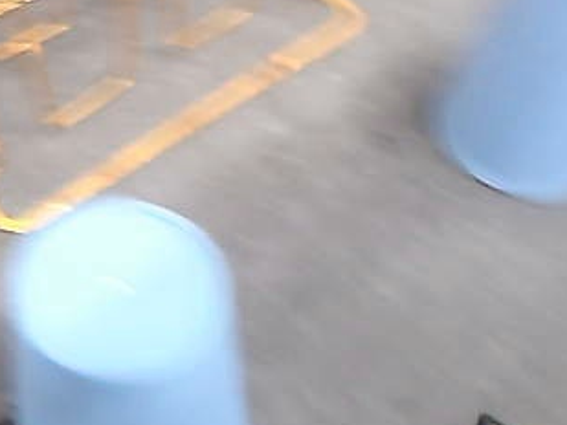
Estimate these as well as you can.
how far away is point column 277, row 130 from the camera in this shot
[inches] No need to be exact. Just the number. 16
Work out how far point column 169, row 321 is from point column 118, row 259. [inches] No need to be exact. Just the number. 1
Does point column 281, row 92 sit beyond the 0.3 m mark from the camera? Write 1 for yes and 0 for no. 1
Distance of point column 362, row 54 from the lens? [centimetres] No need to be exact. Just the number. 45
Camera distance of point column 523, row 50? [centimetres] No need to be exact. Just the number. 35
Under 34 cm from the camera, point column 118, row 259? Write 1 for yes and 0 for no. 1
